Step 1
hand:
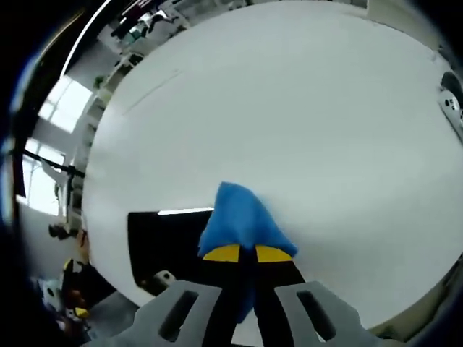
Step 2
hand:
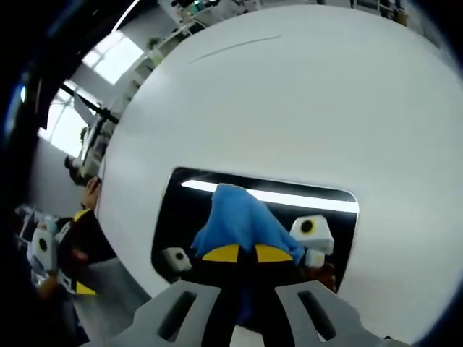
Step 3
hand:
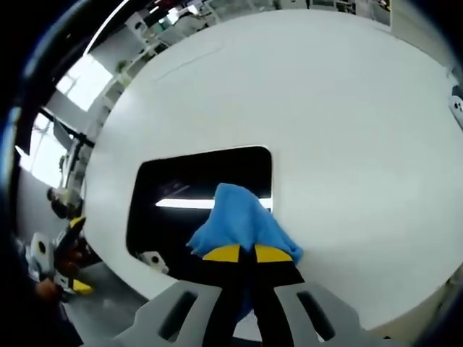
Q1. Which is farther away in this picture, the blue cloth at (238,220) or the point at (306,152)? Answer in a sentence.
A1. Of the blue cloth at (238,220) and the point at (306,152), the one sitting further away is the point at (306,152).

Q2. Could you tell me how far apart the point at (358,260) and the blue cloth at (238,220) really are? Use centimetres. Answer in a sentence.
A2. The estimated distance from the blue cloth at (238,220) to the point at (358,260) is 12.0 cm.

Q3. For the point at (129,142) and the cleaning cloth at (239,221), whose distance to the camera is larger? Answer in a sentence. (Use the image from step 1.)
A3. Between the point at (129,142) and the cleaning cloth at (239,221), the more distant from the lens is the point at (129,142).

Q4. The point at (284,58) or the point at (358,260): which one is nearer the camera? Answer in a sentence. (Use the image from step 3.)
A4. Of the point at (284,58) and the point at (358,260), the one in front from the camera's view is the point at (358,260).

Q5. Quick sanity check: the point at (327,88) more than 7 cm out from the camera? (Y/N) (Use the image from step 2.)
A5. Y

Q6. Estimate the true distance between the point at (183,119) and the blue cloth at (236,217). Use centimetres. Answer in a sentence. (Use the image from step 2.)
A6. A straight line from the point at (183,119) to the blue cloth at (236,217) would be 21.8 cm long.

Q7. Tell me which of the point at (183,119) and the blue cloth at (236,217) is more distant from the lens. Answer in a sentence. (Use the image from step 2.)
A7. Between the point at (183,119) and the blue cloth at (236,217), the greater distance from the camera belongs to the point at (183,119).

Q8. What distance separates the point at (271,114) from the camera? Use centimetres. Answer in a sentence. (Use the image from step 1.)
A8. The point at (271,114) has a depth from the camera of 18.8 cm.

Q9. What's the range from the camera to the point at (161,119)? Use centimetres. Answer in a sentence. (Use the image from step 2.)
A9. From where the picture was taken, the point at (161,119) is about 29.8 cm away.

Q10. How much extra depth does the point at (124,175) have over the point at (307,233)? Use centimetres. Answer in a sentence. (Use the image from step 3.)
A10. The distance from the camera to the point at (124,175) exceeds that to the point at (307,233) by 13.7 cm.

